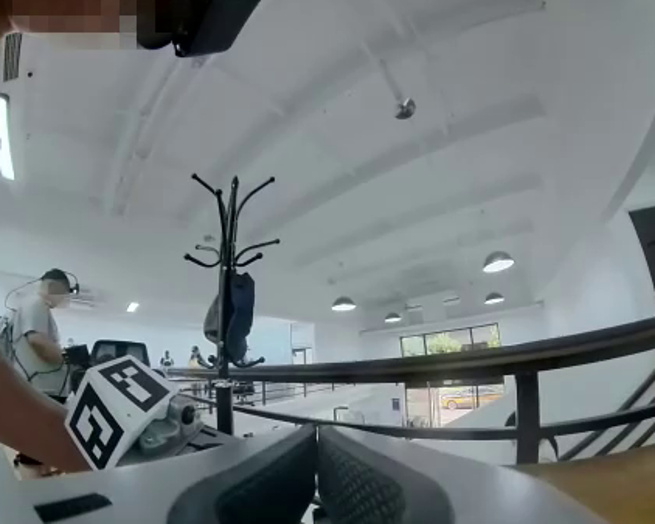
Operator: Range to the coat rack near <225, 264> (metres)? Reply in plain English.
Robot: Relative to the camera, the coat rack near <225, 264> sits at a depth of 0.881 metres.
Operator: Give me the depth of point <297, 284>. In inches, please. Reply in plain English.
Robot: The z-distance from the camera to point <297, 284> is 281.7 inches.
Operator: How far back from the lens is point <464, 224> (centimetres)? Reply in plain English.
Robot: Point <464, 224> sits 539.6 centimetres from the camera.
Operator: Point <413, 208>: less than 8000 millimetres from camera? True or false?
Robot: true
